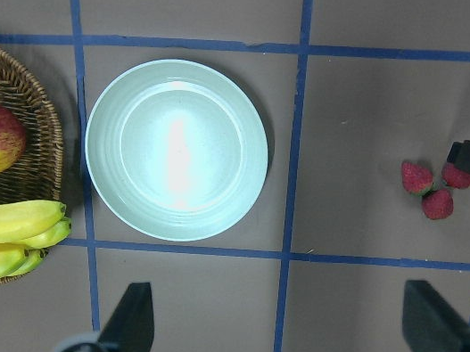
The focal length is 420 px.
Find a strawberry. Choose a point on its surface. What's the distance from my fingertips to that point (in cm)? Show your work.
Where the fingertips would meet: at (277, 290), depth ≈ 15.9 cm
Strawberry: at (416, 183), depth ≈ 44.5 cm
Ahead = object depth - fingertip depth = 44.5 - 15.9 = 28.6 cm
Right of the fingertips ≈ 16.9 cm
Down from the fingertips ≈ -4.4 cm
Distance = sqrt(ahead^2 + right^2 + down^2) = sqrt(28.6^2 + 16.9^2 + (-4.4)^2) = 33.5 cm
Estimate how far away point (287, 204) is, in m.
0.49
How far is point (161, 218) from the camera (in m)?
0.48
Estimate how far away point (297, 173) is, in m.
0.47
